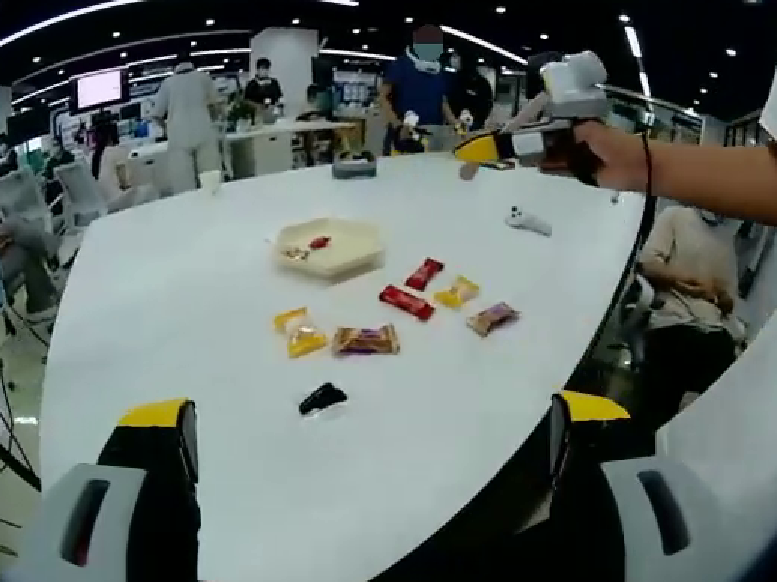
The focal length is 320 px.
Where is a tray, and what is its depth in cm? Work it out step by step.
Position in the image: (347, 242)
Edge pixels: (275, 248), (382, 248)
Size in the image = 382 - 275 = 107 px
Actual size ≈ 20.6 cm
Depth = focal length · actual size / size in the image = 320 · 20.6 / 107 = 61.6 cm
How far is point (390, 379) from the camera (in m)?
0.346
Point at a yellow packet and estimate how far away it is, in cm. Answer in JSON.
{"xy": [304, 337], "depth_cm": 39.0}
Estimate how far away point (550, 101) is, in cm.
27.2
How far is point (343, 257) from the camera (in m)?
0.587
